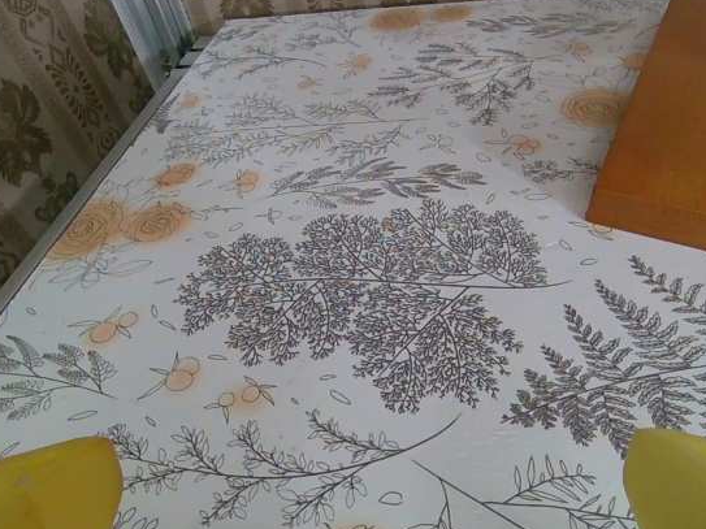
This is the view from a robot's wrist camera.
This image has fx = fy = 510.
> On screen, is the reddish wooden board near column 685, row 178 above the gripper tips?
yes
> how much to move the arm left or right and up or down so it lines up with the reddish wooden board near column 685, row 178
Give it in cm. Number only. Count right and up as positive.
[12.8, 1.8]
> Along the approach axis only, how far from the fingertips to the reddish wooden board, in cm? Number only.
12.9
